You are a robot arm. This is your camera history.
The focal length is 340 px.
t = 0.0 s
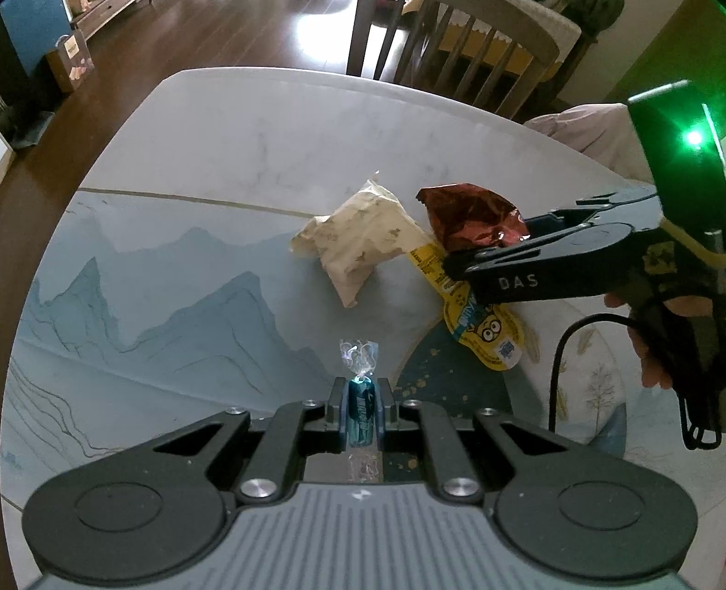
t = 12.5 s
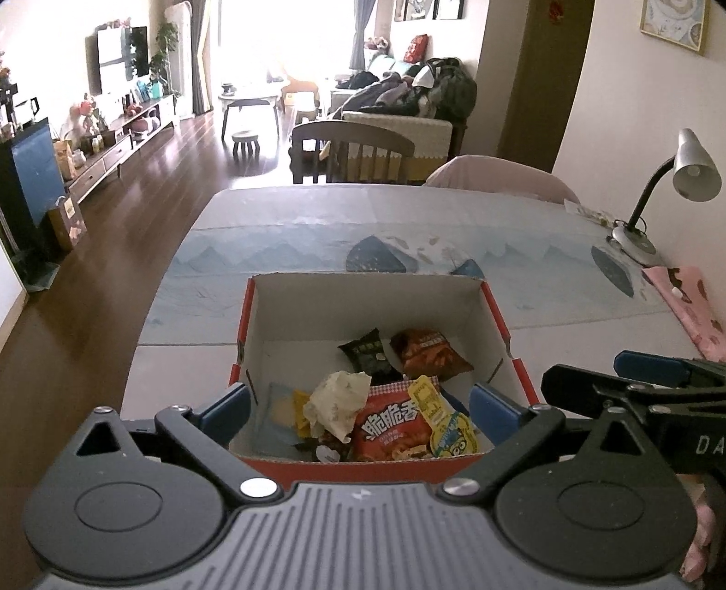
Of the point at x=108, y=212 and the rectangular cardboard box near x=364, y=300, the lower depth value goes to the rectangular cardboard box near x=364, y=300.
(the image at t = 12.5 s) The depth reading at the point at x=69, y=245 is 165.7cm.
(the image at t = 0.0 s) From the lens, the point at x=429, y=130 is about 30.7cm away.
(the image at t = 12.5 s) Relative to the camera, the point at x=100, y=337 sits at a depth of 128.9cm.
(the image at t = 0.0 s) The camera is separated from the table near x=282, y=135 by 27.6cm.
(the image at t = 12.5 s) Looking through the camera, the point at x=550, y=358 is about 46.4cm away.
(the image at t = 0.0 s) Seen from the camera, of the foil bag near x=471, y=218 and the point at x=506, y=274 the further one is the foil bag near x=471, y=218.
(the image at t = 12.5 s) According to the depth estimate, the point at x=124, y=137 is 239.4cm from the camera.
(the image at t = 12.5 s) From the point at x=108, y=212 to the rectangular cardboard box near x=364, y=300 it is 264.6cm.
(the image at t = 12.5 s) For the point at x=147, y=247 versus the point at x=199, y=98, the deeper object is the point at x=199, y=98.
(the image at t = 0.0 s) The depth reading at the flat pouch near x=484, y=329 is 23.6cm.
